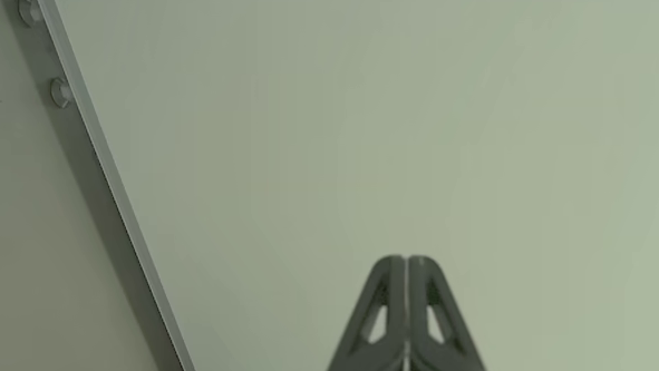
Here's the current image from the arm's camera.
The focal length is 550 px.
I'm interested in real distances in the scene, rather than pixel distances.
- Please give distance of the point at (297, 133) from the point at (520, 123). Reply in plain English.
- From the point at (297, 133) to the point at (520, 123) it is 26 cm.
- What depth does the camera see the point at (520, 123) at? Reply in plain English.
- The point at (520, 123) sits 60 cm from the camera.
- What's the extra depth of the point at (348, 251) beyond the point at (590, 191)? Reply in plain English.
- The point at (348, 251) is farther from the camera than the point at (590, 191) by 11 cm.
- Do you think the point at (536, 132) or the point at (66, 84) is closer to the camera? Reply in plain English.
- When the point at (536, 132) and the point at (66, 84) are compared by distance to the camera, the closer is the point at (536, 132).
